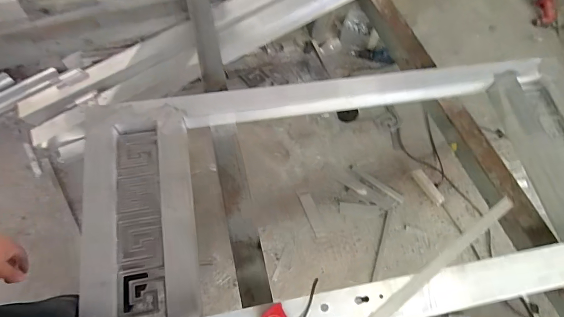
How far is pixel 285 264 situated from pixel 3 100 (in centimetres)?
137.6

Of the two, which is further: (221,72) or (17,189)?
(17,189)

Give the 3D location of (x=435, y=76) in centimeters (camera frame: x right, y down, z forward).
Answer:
(50.2, -26.8, 117.0)

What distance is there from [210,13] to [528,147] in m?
1.074

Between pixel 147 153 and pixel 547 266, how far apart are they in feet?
3.661

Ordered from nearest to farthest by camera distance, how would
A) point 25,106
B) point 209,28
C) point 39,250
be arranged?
point 209,28 < point 39,250 < point 25,106

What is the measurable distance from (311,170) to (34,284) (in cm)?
112.6

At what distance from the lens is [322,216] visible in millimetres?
1489

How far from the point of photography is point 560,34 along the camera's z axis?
2.143m

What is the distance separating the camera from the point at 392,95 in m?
1.139

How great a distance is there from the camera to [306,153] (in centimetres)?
157.5

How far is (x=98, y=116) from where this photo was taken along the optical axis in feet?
3.410

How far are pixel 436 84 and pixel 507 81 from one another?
10.02 inches

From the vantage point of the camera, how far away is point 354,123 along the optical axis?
1.701m

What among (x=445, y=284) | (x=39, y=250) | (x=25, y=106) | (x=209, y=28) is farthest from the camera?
(x=25, y=106)

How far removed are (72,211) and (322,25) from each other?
146.2cm

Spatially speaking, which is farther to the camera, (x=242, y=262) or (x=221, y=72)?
(x=221, y=72)

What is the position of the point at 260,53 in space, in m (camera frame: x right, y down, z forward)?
(-0.109, -0.530, 1.839)

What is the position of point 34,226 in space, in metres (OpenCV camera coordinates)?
(-0.960, 0.267, 1.409)

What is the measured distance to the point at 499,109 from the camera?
3.838 feet

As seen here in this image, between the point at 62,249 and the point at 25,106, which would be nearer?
the point at 62,249

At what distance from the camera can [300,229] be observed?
4.798ft

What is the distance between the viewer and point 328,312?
0.835m
